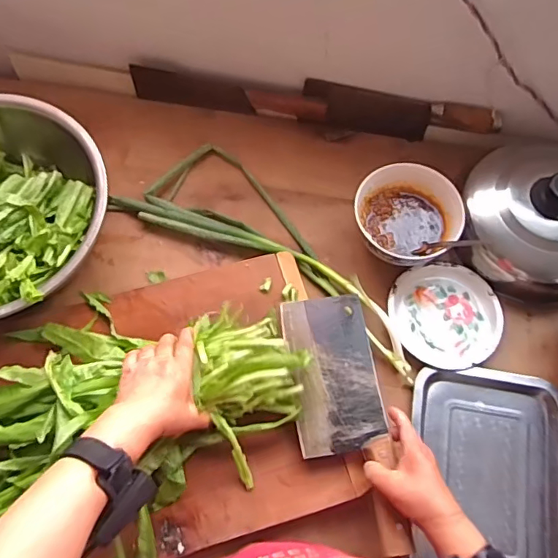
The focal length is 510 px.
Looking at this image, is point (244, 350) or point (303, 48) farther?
point (303, 48)

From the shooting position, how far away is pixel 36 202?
634 mm

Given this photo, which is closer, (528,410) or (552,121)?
(528,410)

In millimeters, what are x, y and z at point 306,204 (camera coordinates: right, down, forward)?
(40, -108, 737)

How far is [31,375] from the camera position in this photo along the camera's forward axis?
565 mm

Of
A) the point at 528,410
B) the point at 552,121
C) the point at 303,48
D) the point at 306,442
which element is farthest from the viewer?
the point at 303,48

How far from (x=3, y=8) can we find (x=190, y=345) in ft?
1.999

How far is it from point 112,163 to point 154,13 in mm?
272

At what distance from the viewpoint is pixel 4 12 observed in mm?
778

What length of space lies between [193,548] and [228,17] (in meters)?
0.768

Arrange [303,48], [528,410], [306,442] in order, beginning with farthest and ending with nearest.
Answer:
[303,48] > [528,410] > [306,442]

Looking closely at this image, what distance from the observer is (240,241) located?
68.0 centimetres

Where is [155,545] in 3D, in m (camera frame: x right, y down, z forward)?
(-0.127, 0.274, 0.518)

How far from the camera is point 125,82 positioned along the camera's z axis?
0.813 metres

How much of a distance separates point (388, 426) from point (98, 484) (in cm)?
30.7

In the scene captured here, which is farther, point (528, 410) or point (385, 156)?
point (385, 156)

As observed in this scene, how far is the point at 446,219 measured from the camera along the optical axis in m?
0.684

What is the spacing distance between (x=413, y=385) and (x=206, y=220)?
34.6 cm

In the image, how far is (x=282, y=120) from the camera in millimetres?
790

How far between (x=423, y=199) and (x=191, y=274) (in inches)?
12.85

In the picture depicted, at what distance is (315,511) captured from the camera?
542 millimetres

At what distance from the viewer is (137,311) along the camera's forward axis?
627 mm

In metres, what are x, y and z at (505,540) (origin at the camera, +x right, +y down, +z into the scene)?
(0.257, 0.296, 0.565)
